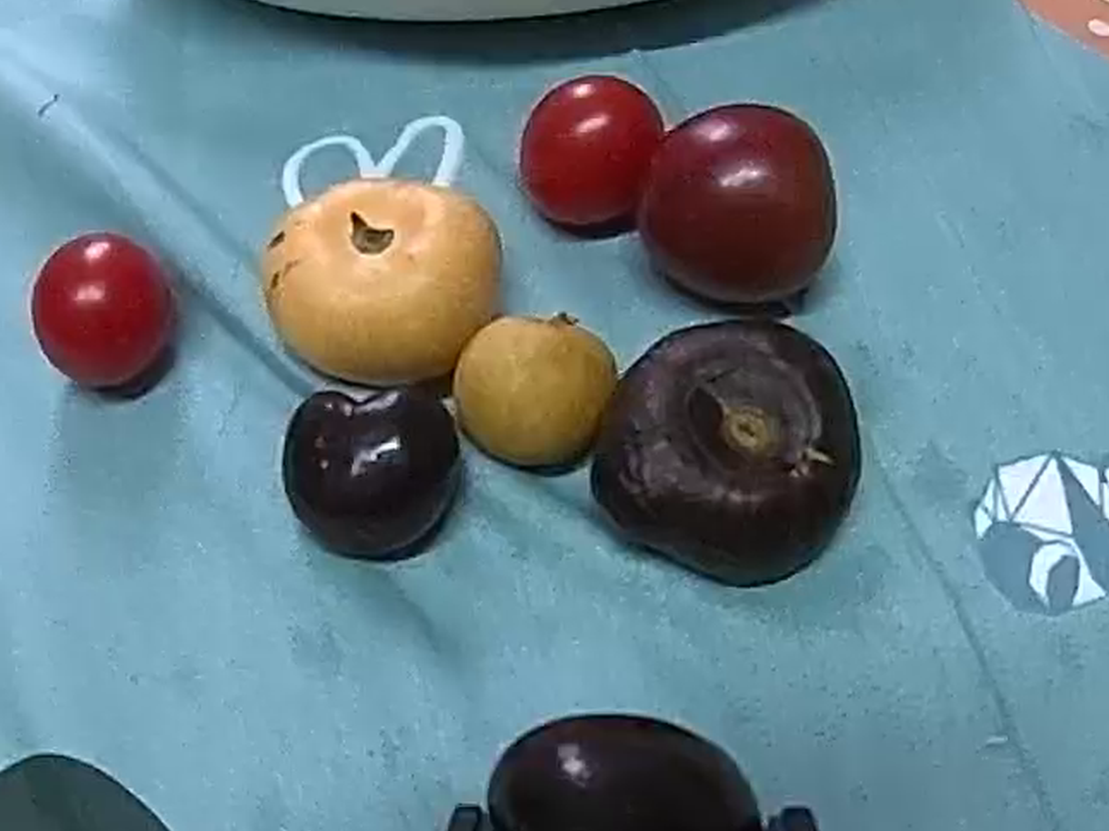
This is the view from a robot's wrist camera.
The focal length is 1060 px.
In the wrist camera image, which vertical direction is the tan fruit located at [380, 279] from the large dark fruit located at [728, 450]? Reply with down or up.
up
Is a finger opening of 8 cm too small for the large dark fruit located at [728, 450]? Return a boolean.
False
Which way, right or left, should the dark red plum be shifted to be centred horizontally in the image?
left
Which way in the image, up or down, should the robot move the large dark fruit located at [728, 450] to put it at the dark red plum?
up
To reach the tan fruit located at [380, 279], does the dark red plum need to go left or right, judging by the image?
left
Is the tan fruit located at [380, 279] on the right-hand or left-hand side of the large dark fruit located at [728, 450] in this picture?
left
